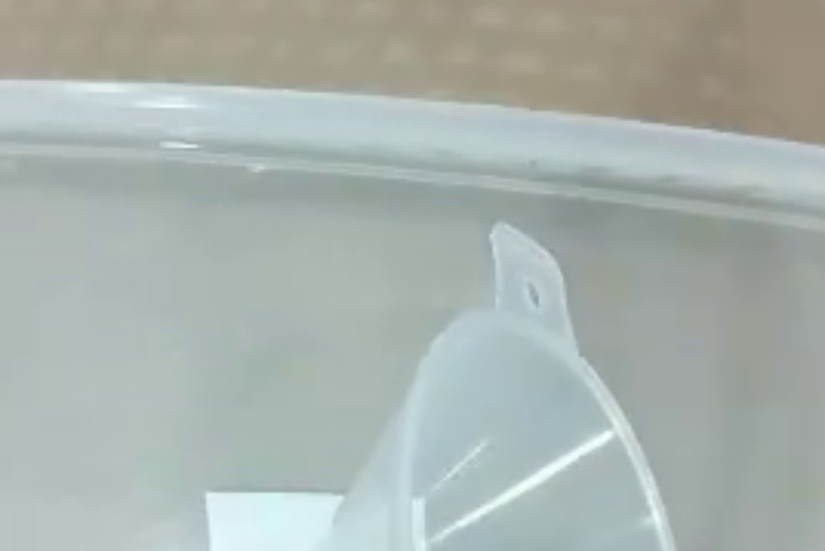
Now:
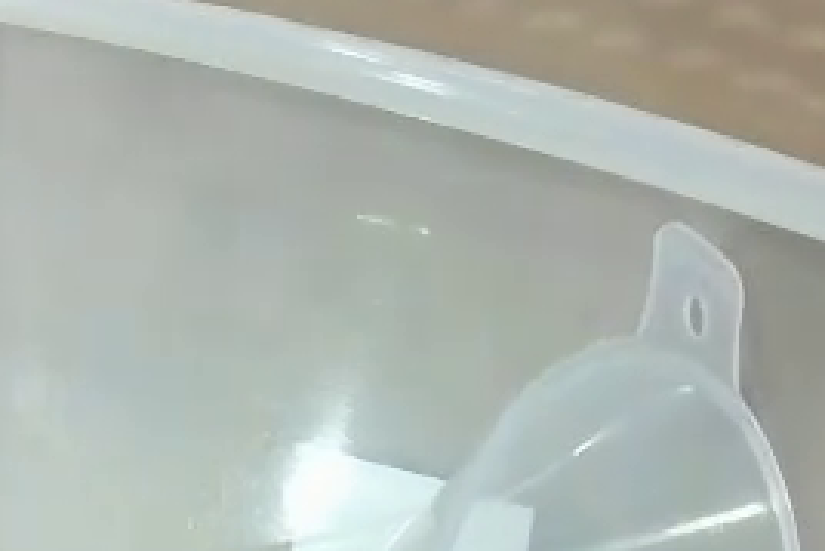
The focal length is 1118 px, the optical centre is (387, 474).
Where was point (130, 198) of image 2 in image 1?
[21, 306]
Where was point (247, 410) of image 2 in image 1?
[154, 475]
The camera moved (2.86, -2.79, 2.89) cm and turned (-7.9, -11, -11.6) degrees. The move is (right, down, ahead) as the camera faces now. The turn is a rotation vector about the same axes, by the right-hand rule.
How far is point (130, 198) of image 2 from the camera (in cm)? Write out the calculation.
Same point in image 1: (21, 306)
Lens distortion: too large to triangulate
Depth ≈ 22.1 cm
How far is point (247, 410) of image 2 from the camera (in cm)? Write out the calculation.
Same point in image 1: (154, 475)
Lens distortion: small
Without the rotation = (154, 475) rotated by (7.9, 11, 11.6) degrees = (389, 297)
Shift in x = 389 − 247 = 142 px
Pixels from centre = 389 − 387 = 2 px
Depth = (focal length × move right − pixels from centre × move ahead) / shift = (1118 × 2.86 − 2 × 2.89) / 142 = (3197.48 − 5.78) / 142 = 3191.7 / 142 = 22.5 cm
